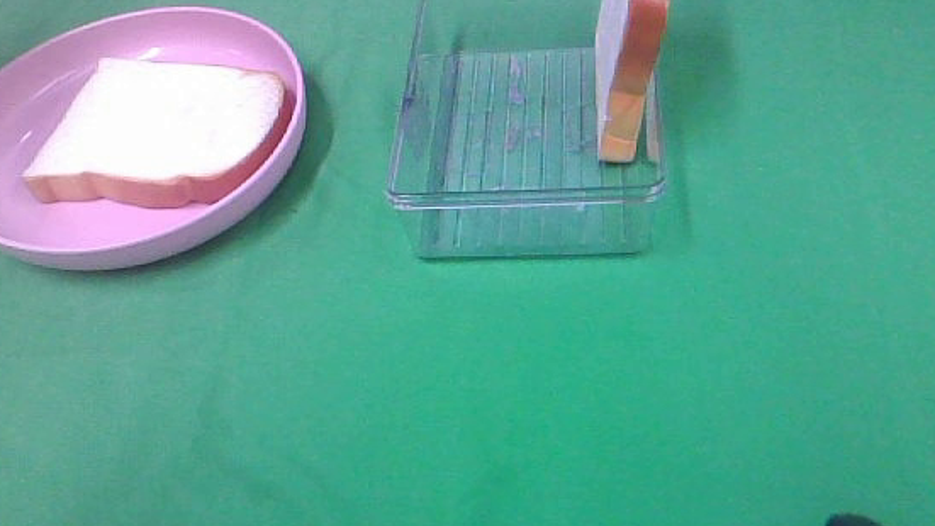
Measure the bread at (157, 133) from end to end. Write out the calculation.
Physical span ≈ 12.4 cm
Opposite edges: (57, 128), (279, 140)
Span in pixels = √((279 − 57)² + (140 − 128)²) = 222 px
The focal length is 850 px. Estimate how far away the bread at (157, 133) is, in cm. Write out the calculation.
Distance from the camera = focal length × physical span / span in pixels = 850 × 12.4 / 222 = 47.5 cm
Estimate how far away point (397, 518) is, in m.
0.35
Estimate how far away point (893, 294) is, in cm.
39.2
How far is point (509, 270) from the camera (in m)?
0.42
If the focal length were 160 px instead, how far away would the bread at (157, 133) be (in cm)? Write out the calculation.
Distance from the camera = focal length × physical span / span in pixels = 160 × 12.4 / 222 = 8.9 cm
